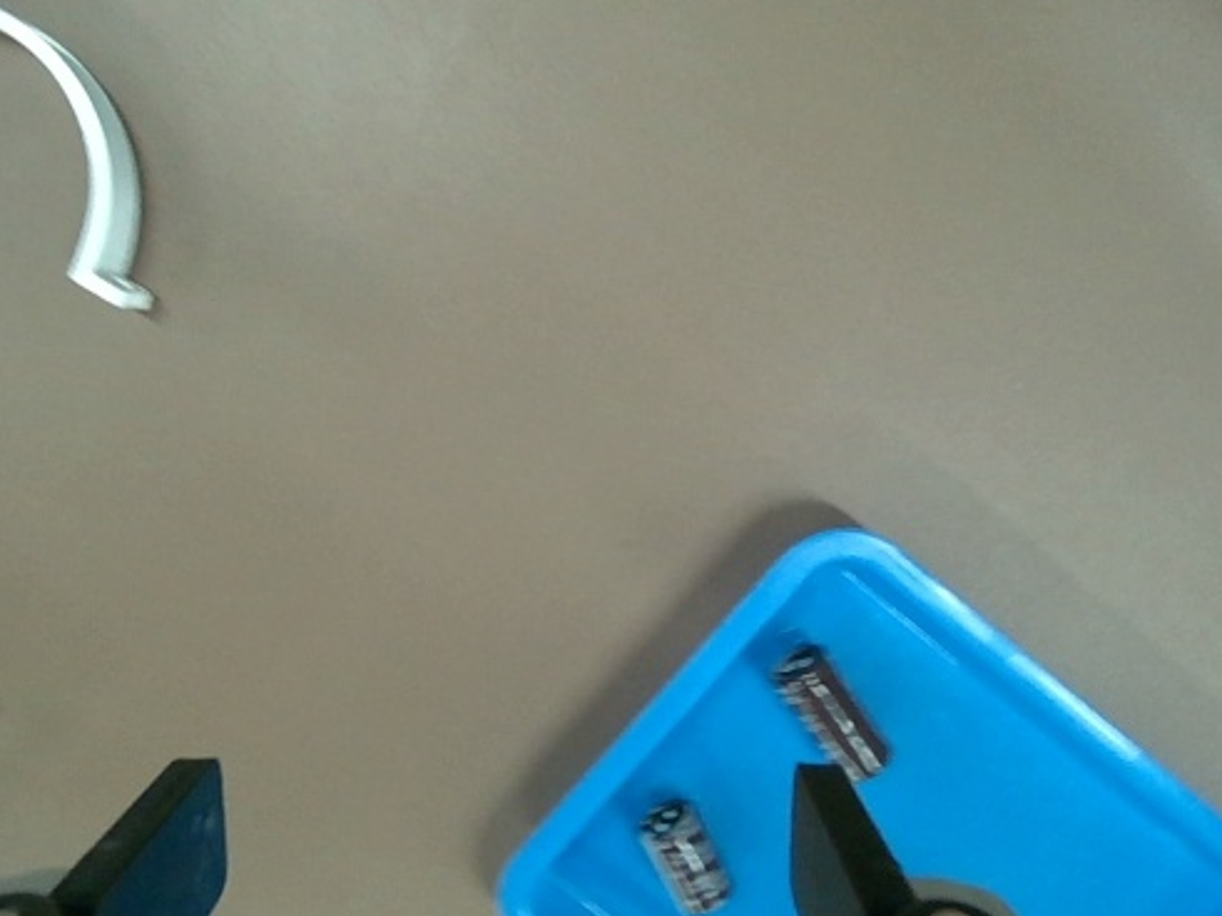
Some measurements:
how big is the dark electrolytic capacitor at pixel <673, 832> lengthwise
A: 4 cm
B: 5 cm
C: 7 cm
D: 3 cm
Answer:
B
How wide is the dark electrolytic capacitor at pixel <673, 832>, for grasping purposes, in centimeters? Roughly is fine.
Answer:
3 cm
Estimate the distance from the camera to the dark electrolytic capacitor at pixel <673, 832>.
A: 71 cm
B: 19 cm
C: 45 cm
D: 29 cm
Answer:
C
